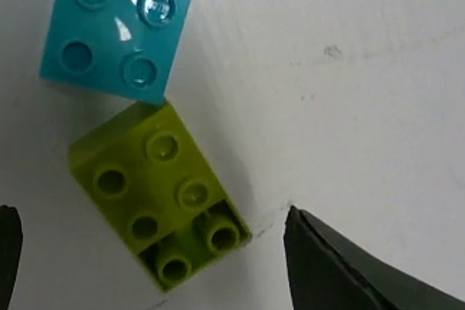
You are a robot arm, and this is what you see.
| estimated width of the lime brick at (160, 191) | 3 centimetres. |
